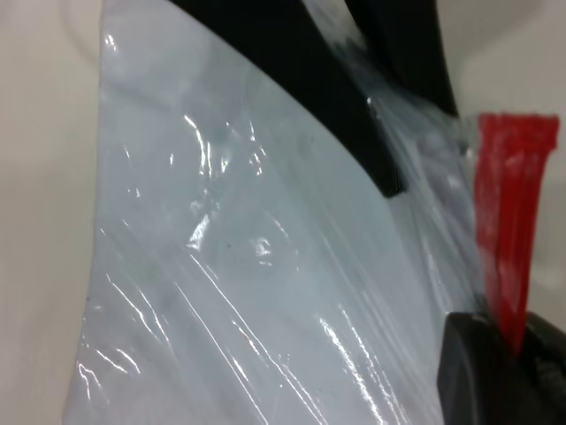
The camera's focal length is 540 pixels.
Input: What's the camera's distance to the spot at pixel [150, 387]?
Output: About 25.5 centimeters from the camera.
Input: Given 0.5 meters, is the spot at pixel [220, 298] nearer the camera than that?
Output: Yes
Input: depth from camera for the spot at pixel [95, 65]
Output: 26.5 centimeters or so.
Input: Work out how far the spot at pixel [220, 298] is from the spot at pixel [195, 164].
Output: Best guess: 6.4 centimeters.
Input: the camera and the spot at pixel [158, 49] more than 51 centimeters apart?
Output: No
